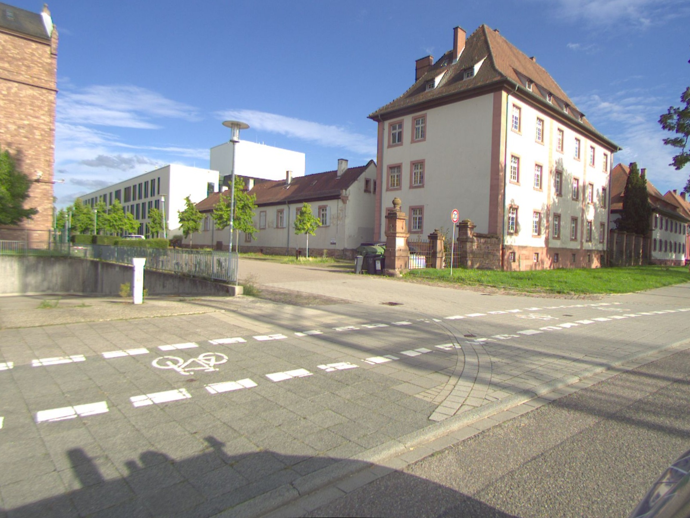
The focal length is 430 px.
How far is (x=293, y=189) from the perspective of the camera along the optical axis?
151 feet

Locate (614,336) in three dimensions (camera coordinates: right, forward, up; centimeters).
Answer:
(458, 738, -126)

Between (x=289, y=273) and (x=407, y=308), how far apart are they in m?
10.1

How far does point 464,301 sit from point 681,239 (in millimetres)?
72191

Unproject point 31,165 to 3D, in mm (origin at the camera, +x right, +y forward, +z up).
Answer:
(-26227, 35365, 7510)

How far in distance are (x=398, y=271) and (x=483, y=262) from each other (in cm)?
805

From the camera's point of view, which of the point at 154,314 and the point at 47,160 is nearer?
the point at 154,314

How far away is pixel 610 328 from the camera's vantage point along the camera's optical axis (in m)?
8.16

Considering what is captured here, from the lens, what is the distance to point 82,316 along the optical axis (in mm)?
7291

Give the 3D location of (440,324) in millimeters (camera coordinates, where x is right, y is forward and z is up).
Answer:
(1829, 8261, -1203)

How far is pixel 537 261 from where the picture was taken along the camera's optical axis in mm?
31253

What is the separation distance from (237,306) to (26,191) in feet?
92.7

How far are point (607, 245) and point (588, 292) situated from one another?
103 ft

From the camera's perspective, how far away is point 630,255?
161 ft

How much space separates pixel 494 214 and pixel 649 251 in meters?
38.5

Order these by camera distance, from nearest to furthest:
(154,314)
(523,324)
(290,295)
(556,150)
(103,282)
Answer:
(154,314) < (523,324) < (290,295) < (103,282) < (556,150)

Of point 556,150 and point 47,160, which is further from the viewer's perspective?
point 47,160

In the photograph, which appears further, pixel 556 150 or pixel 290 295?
pixel 556 150

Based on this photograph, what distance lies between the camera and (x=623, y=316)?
9620 millimetres

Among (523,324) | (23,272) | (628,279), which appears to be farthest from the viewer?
(23,272)

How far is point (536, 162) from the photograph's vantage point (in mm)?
30573

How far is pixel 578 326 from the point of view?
27.1 ft

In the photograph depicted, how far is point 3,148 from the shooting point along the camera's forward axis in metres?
34.1
